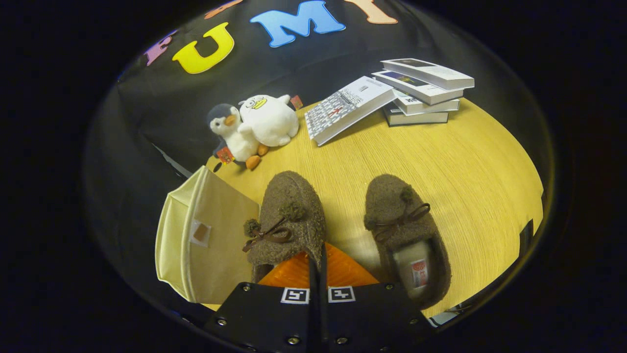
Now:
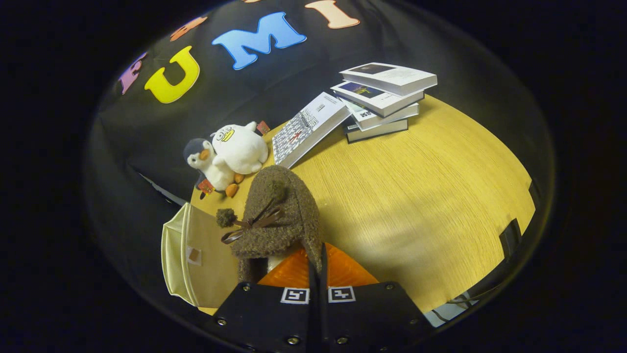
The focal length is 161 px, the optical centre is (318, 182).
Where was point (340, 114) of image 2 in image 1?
[384, 97]
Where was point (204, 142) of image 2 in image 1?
[232, 108]
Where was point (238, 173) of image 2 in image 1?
[263, 145]
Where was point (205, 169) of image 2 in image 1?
[227, 136]
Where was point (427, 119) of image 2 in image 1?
[464, 117]
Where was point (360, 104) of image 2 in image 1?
[404, 91]
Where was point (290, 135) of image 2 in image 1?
[328, 110]
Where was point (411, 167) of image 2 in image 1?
[452, 157]
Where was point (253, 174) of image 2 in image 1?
[279, 150]
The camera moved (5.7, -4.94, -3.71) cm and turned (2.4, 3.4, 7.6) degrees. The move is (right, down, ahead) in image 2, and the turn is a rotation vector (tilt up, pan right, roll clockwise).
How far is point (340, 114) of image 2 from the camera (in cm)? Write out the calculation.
Match in image 1: (384, 97)
Lens distortion: too large to triangulate
Estimated depth ~ 35.1 cm
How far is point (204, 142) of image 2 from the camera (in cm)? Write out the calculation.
Match in image 1: (232, 108)
Lens distortion: too large to triangulate
Estimated depth ~ 40.1 cm
